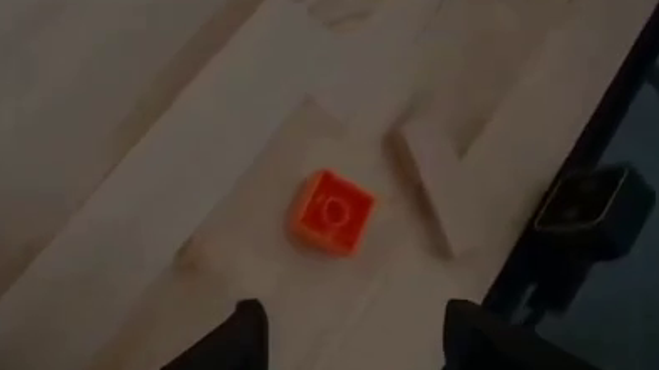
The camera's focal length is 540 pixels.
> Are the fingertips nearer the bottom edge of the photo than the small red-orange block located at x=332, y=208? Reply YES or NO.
YES.
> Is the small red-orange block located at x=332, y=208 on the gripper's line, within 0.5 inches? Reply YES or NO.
NO.
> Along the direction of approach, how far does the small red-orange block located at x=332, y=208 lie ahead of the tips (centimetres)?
About 15.2 centimetres, forward only.
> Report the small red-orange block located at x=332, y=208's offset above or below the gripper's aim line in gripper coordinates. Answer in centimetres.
It's 2.4 centimetres down in the gripper's frame.
